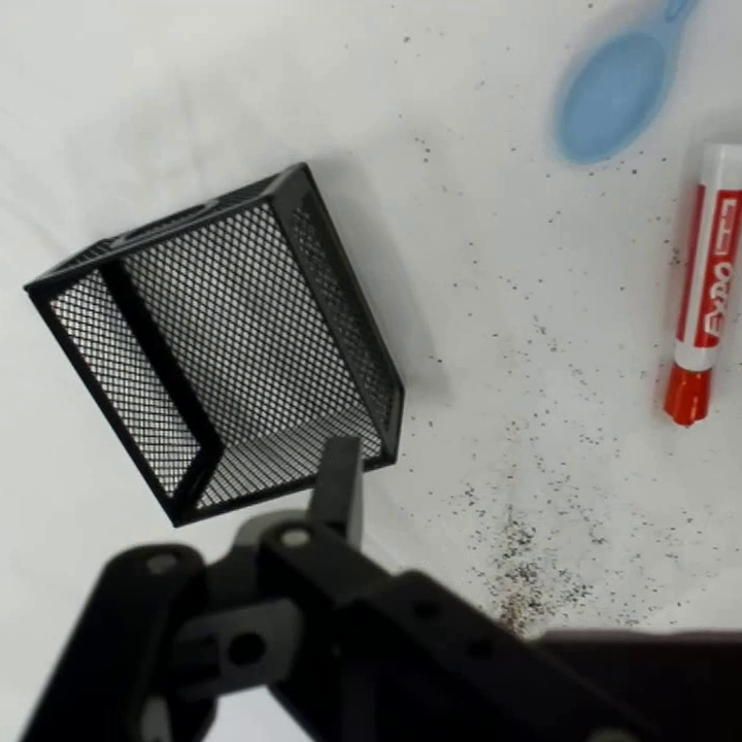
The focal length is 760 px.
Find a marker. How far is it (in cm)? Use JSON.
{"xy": [731, 158], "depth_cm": 28.4}
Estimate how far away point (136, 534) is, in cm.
39.0
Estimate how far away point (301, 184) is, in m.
0.286
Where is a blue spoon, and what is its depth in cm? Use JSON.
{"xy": [616, 91], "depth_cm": 27.9}
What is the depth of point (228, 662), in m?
0.113
